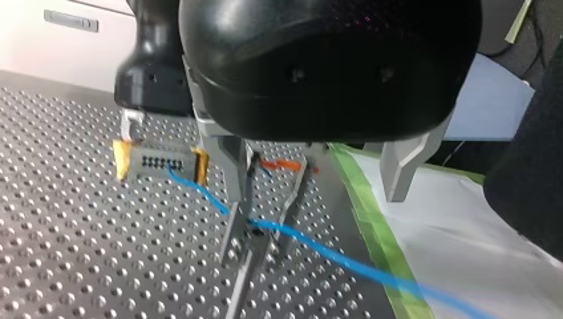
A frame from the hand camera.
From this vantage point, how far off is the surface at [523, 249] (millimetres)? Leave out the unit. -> 597
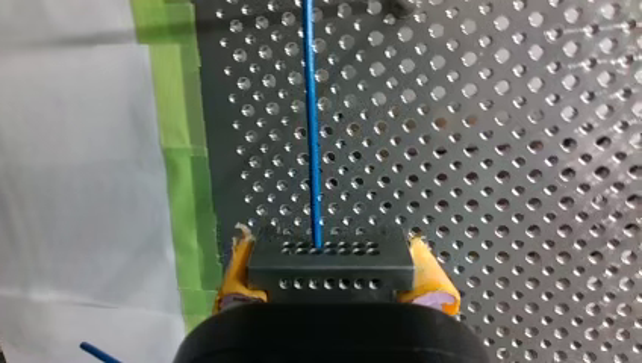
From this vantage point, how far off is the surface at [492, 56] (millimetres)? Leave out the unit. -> 294
